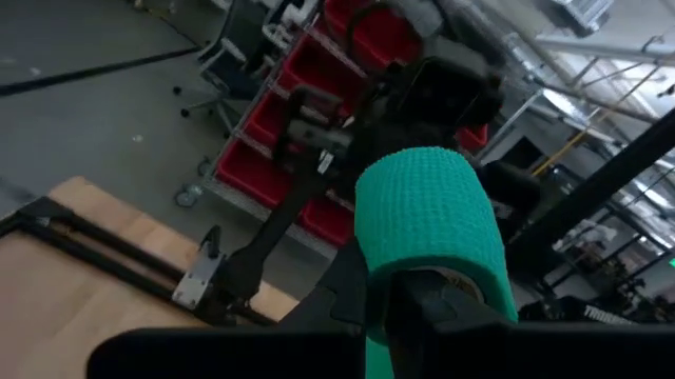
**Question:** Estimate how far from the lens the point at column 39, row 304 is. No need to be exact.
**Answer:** 52 centimetres.

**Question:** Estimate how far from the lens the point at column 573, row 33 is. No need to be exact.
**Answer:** 351 centimetres.

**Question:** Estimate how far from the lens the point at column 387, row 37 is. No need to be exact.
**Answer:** 206 centimetres.

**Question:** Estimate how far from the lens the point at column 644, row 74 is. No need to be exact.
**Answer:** 332 centimetres.

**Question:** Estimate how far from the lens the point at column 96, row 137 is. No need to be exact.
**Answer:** 202 centimetres.

